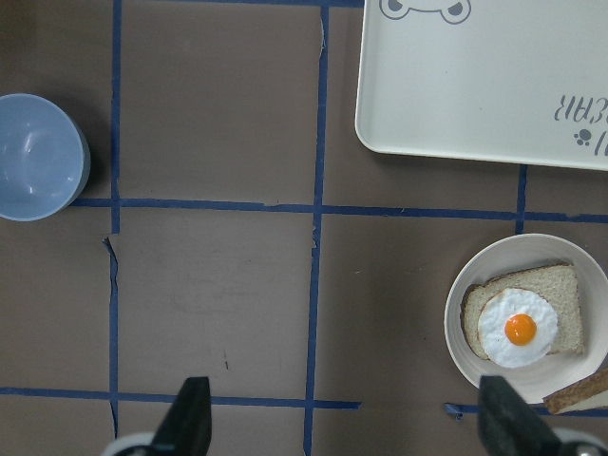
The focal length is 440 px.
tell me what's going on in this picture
a gripper is above a brown surface marked with a grid of tape, with a blue bowl on the left, a white tray at the top right, and a round white dish holding a slice of bread with a fried egg on it.

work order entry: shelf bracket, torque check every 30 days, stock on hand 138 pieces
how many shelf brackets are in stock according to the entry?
there are 138 pieces in stock.

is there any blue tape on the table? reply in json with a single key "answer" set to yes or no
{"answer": "yes"}

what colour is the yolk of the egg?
the yolk is orange.

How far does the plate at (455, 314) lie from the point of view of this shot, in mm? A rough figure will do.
Approximately 512mm.

